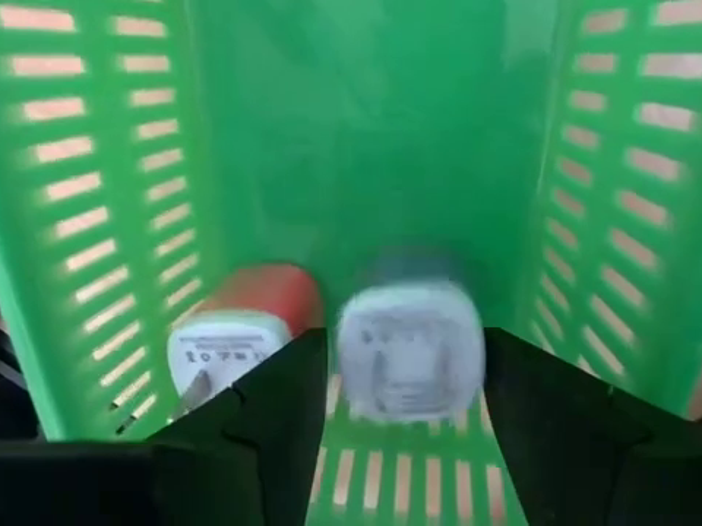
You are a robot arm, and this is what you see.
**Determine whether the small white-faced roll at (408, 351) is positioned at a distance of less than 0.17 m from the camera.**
Yes.

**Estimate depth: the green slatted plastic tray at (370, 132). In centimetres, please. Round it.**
12

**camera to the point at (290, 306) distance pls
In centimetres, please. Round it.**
12

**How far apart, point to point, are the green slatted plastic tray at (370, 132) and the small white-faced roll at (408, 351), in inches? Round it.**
2

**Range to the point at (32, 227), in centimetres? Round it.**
9

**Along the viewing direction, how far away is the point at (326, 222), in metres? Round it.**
0.14

